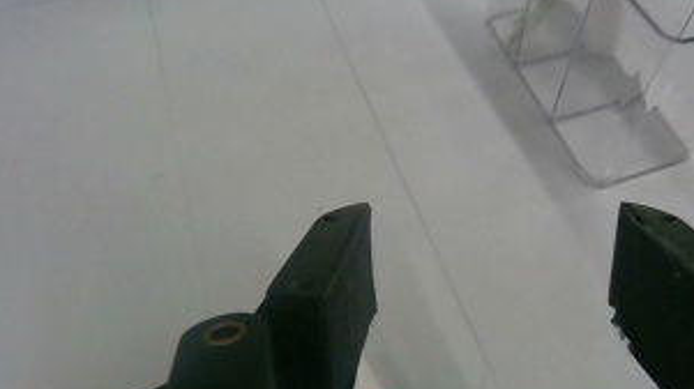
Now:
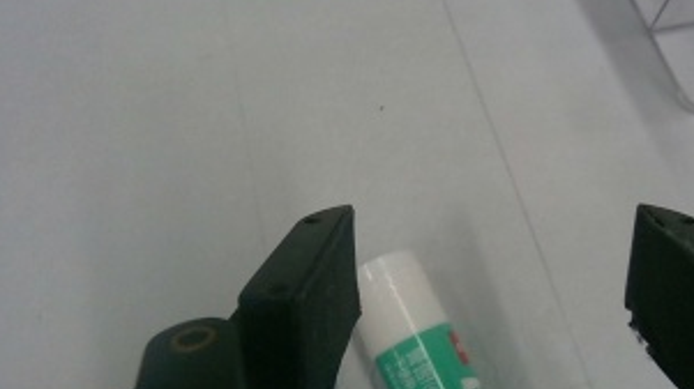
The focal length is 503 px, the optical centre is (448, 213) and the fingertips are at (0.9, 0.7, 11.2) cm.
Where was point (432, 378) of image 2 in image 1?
out of view
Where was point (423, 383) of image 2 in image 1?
out of view
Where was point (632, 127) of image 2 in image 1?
[543, 205]
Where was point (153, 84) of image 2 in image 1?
[108, 204]
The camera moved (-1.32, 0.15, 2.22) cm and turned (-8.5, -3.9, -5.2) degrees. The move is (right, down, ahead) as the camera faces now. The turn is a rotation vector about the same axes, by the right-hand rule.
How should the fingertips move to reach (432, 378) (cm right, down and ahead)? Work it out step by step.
In image 1: out of view, so can't triangulate
Estimated depth: about 13.6 cm
Right of the camera = (x - centre x) * depth / focal length = (432 - 448) * 13.6 / 503 = -0.4 cm
Down from the camera = (y - centre y) * depth / focal length = (378 - 213) * 13.6 / 503 = 4.5 cm
Offset = (right, down, depth) - fingertips = (-0.4, 4.5, 13.6) - (0.9, 0.7, 11.2) = (-1.3, 3.8, 2.4) cm
Between the fingers? no
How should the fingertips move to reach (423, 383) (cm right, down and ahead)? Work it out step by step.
In image 1: out of view, so can't triangulate
Estimated depth: about 13.6 cm
Right of the camera = (x - centre x) * depth / focal length = (423 - 448) * 13.6 / 503 = -0.7 cm
Down from the camera = (y - centre y) * depth / focal length = (383 - 213) * 13.6 / 503 = 4.6 cm
Offset = (right, down, depth) - fingertips = (-0.7, 4.6, 13.6) - (0.9, 0.7, 11.2) = (-1.6, 3.9, 2.4) cm
Between the fingers? no
